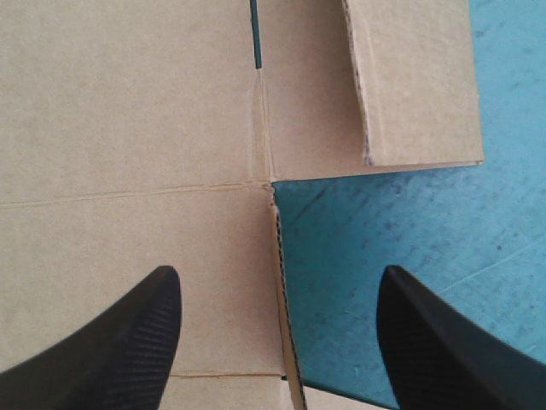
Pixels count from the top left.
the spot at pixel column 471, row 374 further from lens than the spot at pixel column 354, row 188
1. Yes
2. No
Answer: 2
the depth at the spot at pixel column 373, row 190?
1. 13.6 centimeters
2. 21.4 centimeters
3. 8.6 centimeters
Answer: 2
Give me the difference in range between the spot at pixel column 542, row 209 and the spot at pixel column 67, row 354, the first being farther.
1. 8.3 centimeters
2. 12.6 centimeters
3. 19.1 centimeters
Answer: 2
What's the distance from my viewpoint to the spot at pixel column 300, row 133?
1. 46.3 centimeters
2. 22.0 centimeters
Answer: 2
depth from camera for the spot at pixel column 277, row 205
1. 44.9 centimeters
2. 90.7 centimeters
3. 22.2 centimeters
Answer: 3
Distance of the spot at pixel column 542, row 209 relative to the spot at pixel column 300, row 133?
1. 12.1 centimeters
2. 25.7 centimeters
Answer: 1
